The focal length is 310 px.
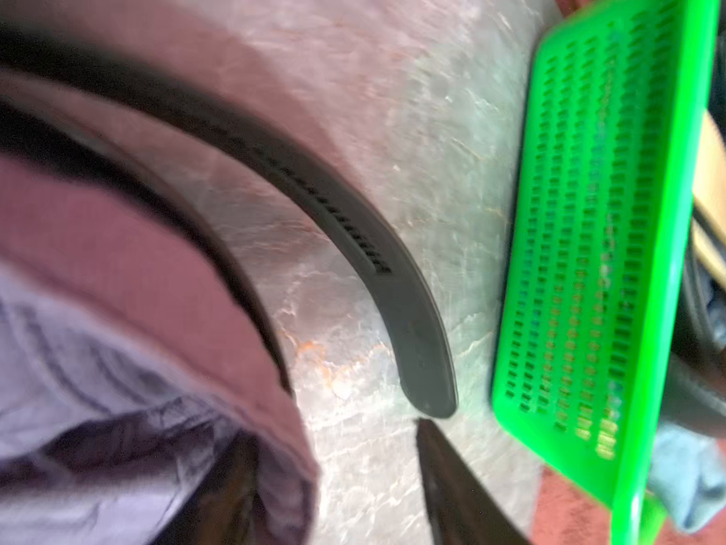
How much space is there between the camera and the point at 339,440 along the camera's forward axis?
160mm

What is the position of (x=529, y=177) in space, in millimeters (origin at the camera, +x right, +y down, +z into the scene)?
(121, -65, 236)

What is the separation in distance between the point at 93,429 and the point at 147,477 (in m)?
0.022

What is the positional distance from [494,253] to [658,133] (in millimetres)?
105

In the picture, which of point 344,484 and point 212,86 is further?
point 344,484

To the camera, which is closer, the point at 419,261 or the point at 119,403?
the point at 119,403

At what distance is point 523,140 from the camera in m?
0.256

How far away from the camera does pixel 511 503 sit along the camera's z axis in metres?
0.313

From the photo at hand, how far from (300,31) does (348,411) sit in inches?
6.57

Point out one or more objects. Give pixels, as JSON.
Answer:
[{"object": "narrow black belt", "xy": [379, 250]}]

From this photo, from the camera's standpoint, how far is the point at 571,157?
0.684 ft

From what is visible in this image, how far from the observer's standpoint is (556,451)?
0.676 ft

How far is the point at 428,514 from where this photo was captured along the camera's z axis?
0.090 m

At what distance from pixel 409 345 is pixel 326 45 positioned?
0.143 meters

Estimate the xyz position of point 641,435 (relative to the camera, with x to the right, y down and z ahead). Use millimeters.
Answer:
(137, 75, 165)

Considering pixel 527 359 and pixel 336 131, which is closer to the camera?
pixel 336 131

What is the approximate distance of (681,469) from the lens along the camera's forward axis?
0.191 m

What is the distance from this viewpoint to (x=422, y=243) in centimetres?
18.8
